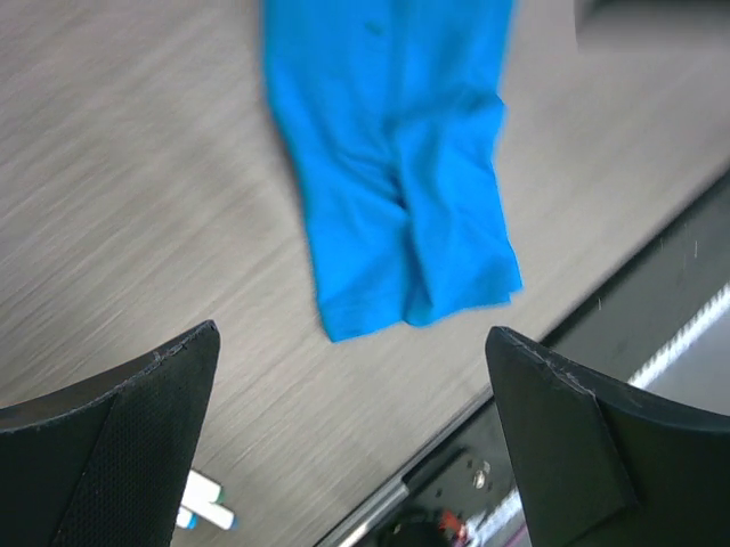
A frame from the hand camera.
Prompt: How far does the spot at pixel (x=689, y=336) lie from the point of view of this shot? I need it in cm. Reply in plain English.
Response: The distance between the lens and the spot at pixel (x=689, y=336) is 48.9 cm.

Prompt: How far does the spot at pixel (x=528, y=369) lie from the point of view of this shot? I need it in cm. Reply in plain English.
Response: The distance between the lens and the spot at pixel (x=528, y=369) is 11.3 cm.

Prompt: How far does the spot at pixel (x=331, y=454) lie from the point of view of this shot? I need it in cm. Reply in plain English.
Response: The distance between the lens and the spot at pixel (x=331, y=454) is 38.8 cm.

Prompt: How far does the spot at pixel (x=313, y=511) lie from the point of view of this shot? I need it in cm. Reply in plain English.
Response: The distance between the lens and the spot at pixel (x=313, y=511) is 39.5 cm.

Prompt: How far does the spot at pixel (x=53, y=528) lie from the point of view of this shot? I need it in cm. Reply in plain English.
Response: The distance between the lens and the spot at pixel (x=53, y=528) is 6.9 cm.

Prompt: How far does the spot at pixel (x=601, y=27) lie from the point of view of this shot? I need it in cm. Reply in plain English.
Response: The distance between the lens and the spot at pixel (x=601, y=27) is 37.6 cm.

